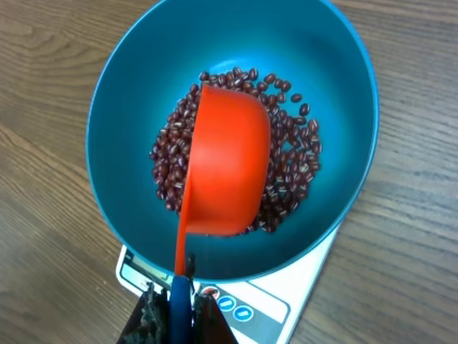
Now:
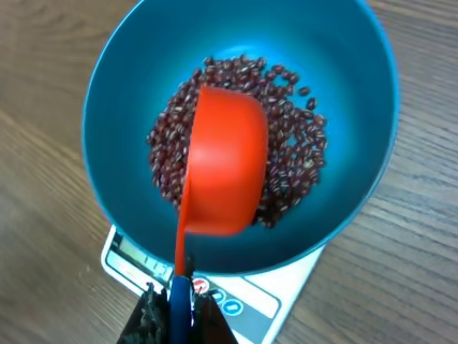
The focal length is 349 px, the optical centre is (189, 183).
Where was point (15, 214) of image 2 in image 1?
[35, 233]
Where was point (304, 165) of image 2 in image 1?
[299, 169]
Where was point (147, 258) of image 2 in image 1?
[159, 269]
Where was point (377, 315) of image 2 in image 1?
[388, 315]
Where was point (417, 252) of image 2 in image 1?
[425, 249]
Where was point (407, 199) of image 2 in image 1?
[410, 196]
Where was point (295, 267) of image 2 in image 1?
[297, 268]
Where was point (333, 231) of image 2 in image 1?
[324, 233]
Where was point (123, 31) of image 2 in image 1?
[119, 56]
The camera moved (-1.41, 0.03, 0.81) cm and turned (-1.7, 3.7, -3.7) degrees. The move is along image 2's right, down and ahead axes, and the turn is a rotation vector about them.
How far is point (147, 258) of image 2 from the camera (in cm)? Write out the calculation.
Match in image 1: (159, 269)
Lens distortion: small
Without the rotation = (159, 269) rotated by (1.7, -3.7, 3.7) degrees = (131, 256)
Disparity in x = 131 - 147 = -16 px
Pixels from centre = 131 - 189 = -58 px
Depth = (focal length × move right - pixels from centre × move ahead) / disparity = (349 × (-1.41) - (-58) × 0.81) / (-16) = (-492.09 - (-46.98)) / (-16) = -445.11 / (-16) = 27.8 cm
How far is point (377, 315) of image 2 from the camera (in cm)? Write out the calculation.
Match in image 1: (388, 315)
Lens distortion: small
Without the rotation = (388, 315) rotated by (1.7, -3.7, 3.7) degrees = (349, 310)
Disparity in x = 349 - 377 = -28 px
Pixels from centre = 349 - 189 = 160 px
Depth = (focal length × move right - pixels from centre × move ahead) / disparity = (349 × (-1.41) - 160 × 0.81) / (-28) = (-492.09 - 129.6) / (-28) = -621.69 / (-28) = 22.2 cm
